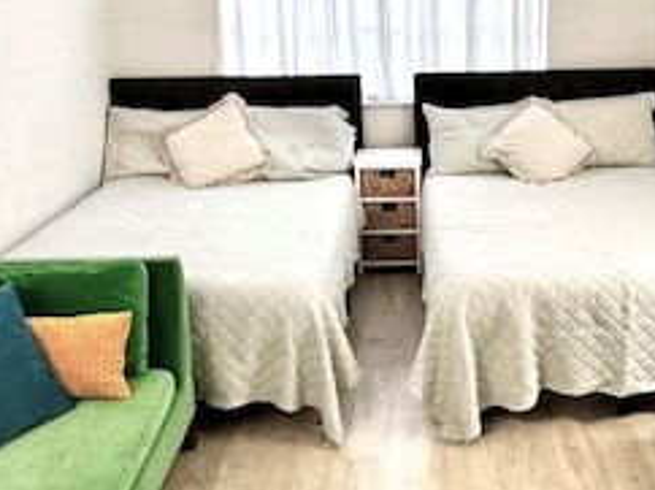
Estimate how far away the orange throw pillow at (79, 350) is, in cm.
241.6
